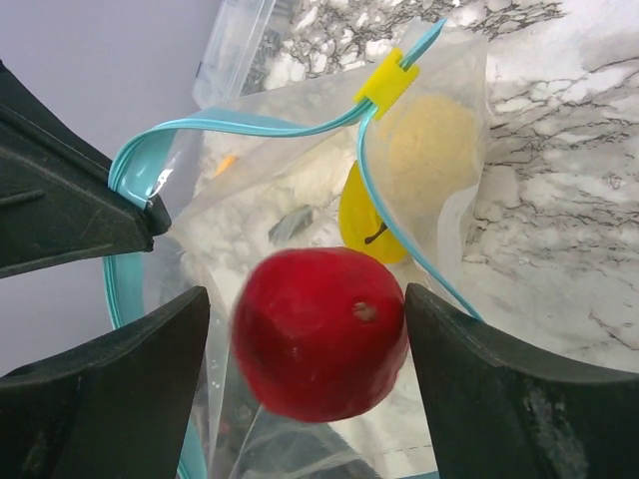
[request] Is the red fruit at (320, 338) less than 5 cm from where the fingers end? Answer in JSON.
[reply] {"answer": true}
